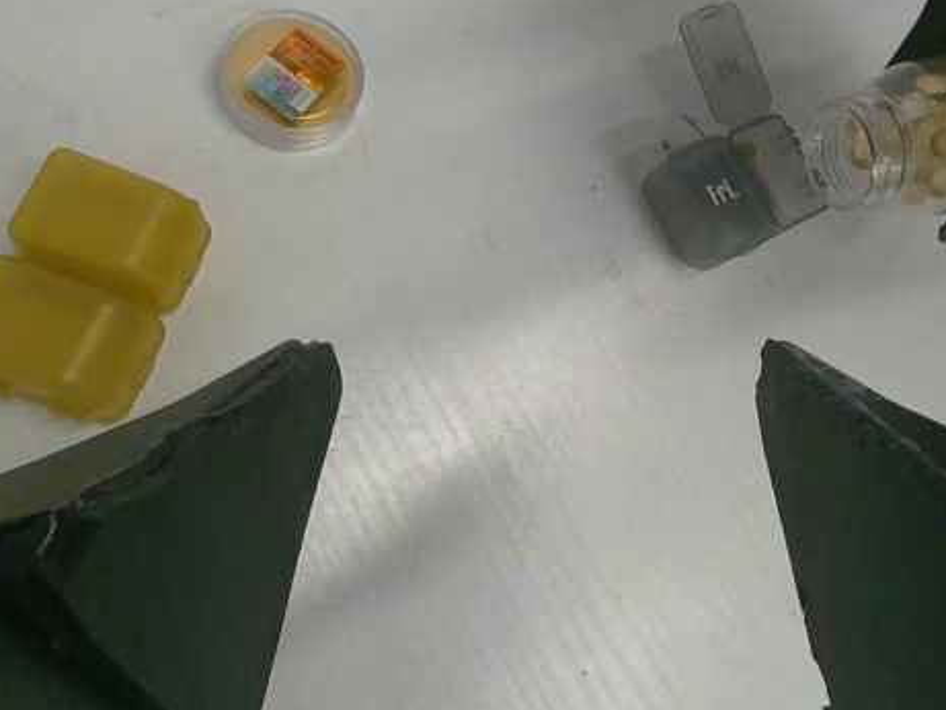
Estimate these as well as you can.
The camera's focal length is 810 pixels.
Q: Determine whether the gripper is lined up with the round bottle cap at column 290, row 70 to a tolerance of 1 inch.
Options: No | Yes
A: No
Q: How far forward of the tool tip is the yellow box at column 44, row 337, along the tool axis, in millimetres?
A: 17 millimetres
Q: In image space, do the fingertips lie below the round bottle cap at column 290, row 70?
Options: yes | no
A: yes
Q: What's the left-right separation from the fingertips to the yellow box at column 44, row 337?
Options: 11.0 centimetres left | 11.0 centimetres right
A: 11.0 centimetres left
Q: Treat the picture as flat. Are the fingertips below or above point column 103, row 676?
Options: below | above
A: above
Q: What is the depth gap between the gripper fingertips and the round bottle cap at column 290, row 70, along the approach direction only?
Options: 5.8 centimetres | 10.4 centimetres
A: 10.4 centimetres
